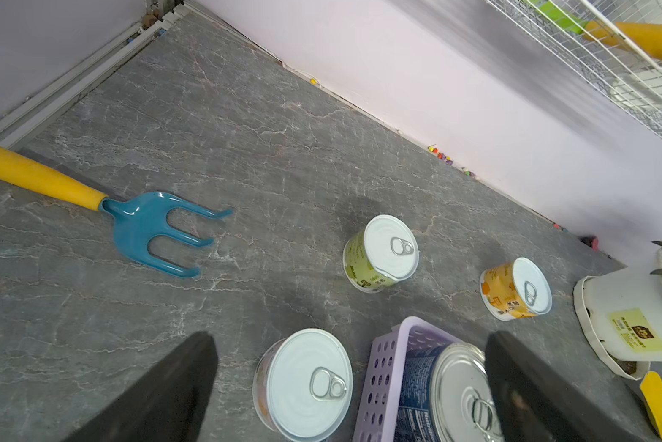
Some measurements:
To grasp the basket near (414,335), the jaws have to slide right.
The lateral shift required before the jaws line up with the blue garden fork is 21 centimeters to the left.
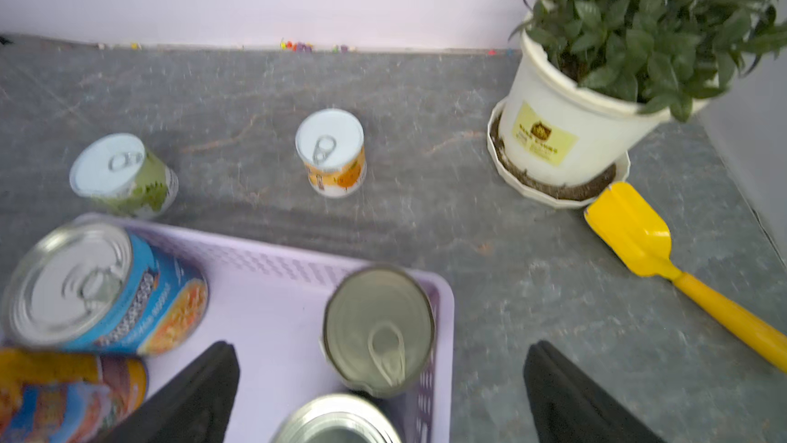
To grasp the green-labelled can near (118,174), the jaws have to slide left.
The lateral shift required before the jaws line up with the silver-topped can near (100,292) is 20 centimeters to the left.
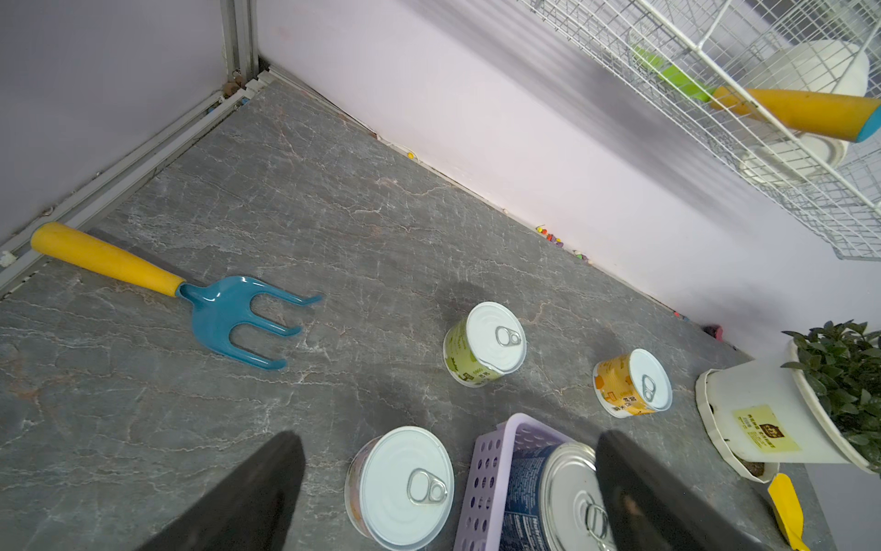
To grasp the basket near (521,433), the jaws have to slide right.
